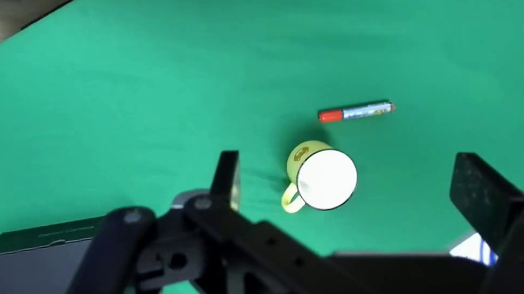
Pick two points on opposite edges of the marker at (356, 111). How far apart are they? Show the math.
True span ≈ 13.2 cm
Endpoints: (318, 118), (394, 105)
Span in pixels = √((394 − 318)² + (118 − 105)²) = 77 px
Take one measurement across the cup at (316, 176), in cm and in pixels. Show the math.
True span ≈ 10.3 cm
Endpoints: (289, 176), (356, 176)
Span in pixels = 356 − 289 = 67 px
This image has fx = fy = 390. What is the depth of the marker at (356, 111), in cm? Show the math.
Distance from the camera = focal length × true span / span in pixels = 390 × 13.2 / 77 = 66.9 cm
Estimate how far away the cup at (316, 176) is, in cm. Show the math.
Distance from the camera = focal length × true span / span in pixels = 390 × 10.3 / 67 = 60.0 cm
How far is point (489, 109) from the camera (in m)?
0.723
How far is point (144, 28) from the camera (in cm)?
57.5
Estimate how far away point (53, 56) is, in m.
0.561
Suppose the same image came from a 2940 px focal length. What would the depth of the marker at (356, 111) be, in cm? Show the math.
Distance from the camera = focal length × true span / span in pixels = 2940 × 13.2 / 77 = 504.0 cm
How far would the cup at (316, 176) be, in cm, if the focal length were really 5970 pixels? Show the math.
Distance from the camera = focal length × true span / span in pixels = 5970 × 10.3 / 67 = 917.8 cm
